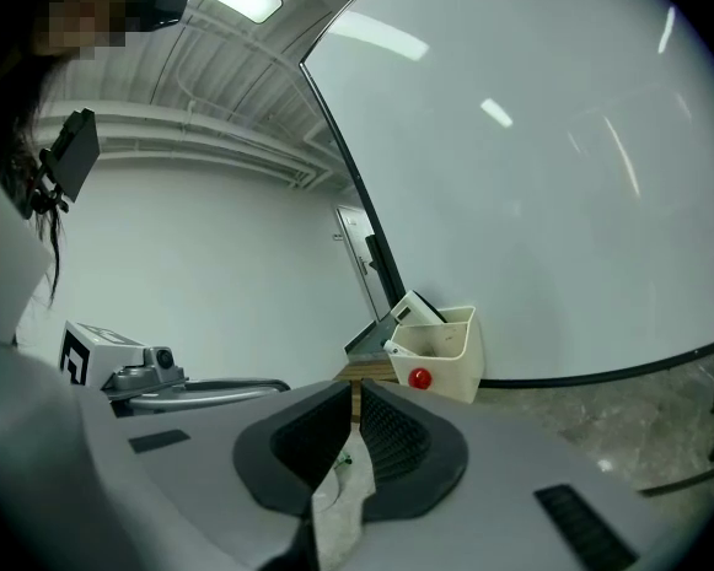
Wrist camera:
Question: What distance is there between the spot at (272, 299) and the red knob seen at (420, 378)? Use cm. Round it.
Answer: 160

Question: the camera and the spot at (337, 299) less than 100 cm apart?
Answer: no

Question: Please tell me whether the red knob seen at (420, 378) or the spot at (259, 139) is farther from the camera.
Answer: spot at (259, 139)

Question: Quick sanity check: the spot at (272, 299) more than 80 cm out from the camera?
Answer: yes

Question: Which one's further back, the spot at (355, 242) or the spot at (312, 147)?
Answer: spot at (355, 242)

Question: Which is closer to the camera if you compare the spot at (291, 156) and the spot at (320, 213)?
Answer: spot at (291, 156)

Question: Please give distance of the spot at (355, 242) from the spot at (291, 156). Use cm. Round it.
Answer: 161

